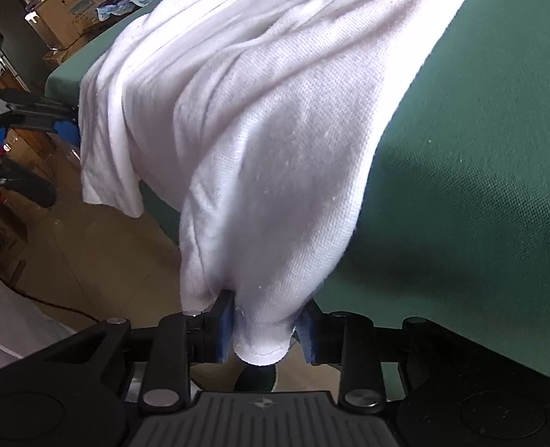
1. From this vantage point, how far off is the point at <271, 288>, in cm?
11.5
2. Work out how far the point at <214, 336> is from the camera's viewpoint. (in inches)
3.6
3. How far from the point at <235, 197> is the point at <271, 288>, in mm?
34
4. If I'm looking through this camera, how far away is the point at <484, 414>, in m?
0.048
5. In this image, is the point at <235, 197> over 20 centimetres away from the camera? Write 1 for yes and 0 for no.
0
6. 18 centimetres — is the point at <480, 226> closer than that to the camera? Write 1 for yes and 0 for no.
1
